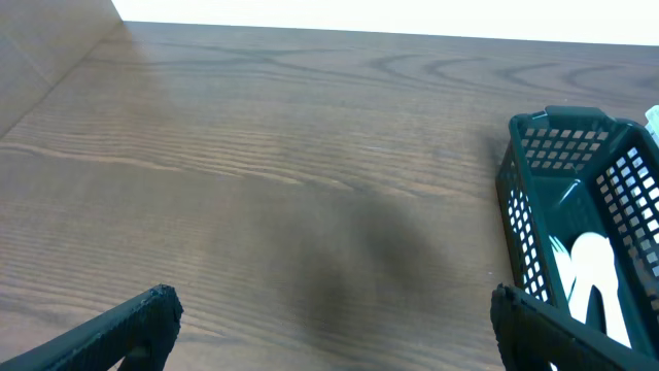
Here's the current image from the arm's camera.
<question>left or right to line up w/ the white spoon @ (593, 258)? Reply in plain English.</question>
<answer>From what I can see, right.</answer>
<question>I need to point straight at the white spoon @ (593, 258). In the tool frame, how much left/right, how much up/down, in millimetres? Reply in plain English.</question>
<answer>The gripper should go 252 millimetres to the right and 130 millimetres down.</answer>
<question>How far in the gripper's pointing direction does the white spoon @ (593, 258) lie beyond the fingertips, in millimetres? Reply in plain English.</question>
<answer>About 186 millimetres, forward only.</answer>
